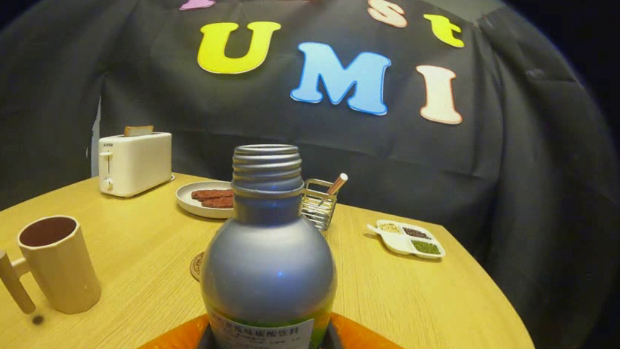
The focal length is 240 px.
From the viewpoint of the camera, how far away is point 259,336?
7.4 centimetres

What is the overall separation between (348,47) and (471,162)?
604mm

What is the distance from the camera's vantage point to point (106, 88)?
2.731 ft

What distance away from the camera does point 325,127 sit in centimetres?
77.6

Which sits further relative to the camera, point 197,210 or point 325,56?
point 325,56

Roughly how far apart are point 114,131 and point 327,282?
123.3cm

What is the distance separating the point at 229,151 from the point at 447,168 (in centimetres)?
74.9

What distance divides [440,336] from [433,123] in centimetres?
71.8

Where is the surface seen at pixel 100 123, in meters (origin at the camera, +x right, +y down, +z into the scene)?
(-1.012, -0.374, 0.858)

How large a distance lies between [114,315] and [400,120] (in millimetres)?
867

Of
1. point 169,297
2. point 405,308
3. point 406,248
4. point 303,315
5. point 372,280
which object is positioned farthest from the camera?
point 406,248

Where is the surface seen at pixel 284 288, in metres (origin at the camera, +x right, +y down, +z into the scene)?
(-0.008, 0.046, 0.076)

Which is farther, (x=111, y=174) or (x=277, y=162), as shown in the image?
(x=111, y=174)

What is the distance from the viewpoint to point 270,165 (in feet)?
0.281

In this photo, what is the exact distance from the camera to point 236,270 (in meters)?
0.077

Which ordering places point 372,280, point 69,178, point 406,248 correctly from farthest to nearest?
point 69,178 > point 406,248 > point 372,280

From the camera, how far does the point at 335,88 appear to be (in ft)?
2.502

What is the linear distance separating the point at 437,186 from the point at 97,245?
915mm

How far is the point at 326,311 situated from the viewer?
0.090 meters

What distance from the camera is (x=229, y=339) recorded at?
0.256 ft

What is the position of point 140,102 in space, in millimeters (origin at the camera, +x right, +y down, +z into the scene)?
(-699, -407, 828)

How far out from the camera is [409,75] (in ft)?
2.405

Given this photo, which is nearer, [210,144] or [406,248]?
[406,248]
